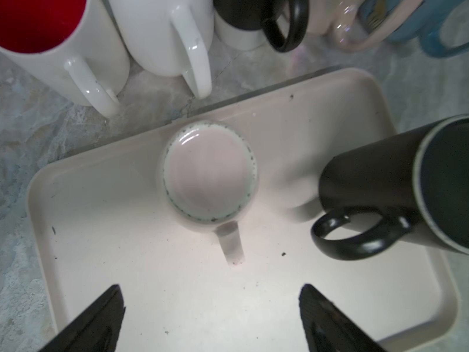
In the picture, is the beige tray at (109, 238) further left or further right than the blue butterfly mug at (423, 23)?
left
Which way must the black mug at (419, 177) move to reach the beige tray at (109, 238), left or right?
left
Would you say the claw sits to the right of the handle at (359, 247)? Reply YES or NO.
NO.
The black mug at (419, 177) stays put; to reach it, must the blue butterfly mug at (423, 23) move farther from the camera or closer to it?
closer
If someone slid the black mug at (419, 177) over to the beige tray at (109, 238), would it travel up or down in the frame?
down
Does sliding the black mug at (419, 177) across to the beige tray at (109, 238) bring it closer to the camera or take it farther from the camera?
farther
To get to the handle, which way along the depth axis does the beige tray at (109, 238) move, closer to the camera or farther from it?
closer
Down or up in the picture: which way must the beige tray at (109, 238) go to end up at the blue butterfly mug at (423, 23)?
up
